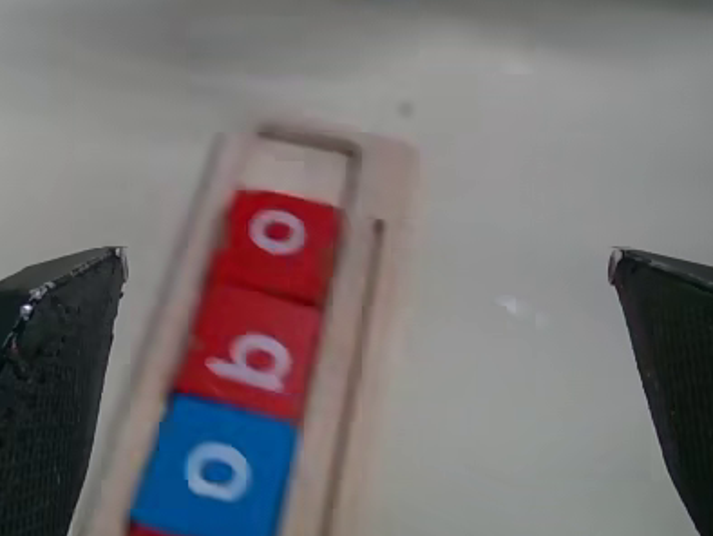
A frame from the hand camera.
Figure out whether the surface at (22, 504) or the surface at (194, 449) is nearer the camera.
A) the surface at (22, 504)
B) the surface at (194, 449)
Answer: A) the surface at (22, 504)
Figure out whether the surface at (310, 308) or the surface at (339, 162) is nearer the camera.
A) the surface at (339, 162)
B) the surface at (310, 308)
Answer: B) the surface at (310, 308)
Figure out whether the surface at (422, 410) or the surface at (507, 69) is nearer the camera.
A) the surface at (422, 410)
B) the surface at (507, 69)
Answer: A) the surface at (422, 410)
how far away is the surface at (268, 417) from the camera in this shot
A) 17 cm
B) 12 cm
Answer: A) 17 cm
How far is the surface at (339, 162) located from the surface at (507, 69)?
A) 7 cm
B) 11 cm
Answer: A) 7 cm
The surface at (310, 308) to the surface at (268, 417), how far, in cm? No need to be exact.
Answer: 3 cm.
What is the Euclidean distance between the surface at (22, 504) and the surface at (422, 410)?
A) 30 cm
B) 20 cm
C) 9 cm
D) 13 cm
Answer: D) 13 cm
